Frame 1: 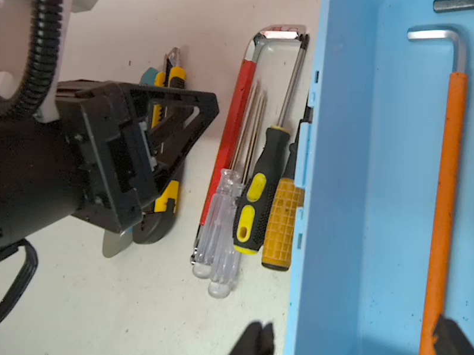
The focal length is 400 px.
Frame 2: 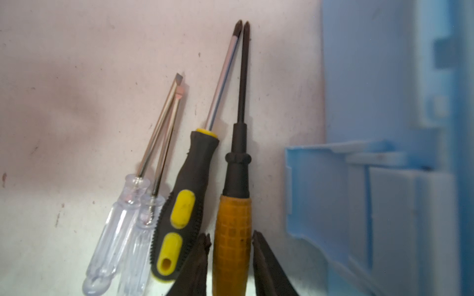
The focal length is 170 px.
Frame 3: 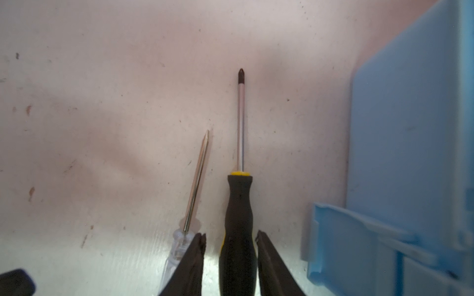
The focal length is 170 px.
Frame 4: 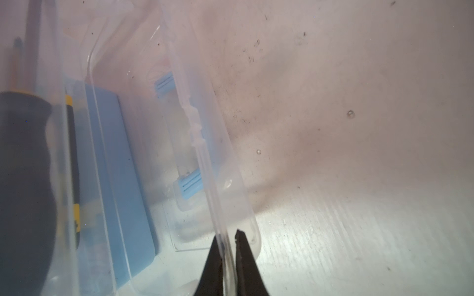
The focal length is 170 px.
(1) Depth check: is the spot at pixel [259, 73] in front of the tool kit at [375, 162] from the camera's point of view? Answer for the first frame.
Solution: no
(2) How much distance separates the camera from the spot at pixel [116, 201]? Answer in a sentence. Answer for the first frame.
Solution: Looking through the camera, the spot at pixel [116, 201] is about 223 mm away.
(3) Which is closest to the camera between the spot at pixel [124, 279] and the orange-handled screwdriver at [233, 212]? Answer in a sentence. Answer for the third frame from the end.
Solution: Of the spot at pixel [124, 279] and the orange-handled screwdriver at [233, 212], nearest the camera position is the orange-handled screwdriver at [233, 212].
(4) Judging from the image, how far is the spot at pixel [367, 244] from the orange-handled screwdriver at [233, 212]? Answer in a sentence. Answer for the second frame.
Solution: Taking depth into account, the spot at pixel [367, 244] and the orange-handled screwdriver at [233, 212] are 57 mm apart.
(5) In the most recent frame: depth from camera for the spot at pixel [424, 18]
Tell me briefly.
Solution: The depth of the spot at pixel [424, 18] is 108 mm.
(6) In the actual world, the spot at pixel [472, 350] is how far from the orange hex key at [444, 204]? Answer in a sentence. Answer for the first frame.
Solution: distance from the spot at pixel [472, 350] to the orange hex key at [444, 204] is roughly 153 mm
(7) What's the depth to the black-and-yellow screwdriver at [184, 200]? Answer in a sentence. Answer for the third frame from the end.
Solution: Relative to the camera, the black-and-yellow screwdriver at [184, 200] sits at a depth of 93 mm.
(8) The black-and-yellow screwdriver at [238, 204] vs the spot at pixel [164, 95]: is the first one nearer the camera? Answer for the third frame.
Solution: yes
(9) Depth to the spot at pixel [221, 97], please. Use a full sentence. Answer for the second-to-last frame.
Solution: The camera's distance to the spot at pixel [221, 97] comes out to 131 mm.
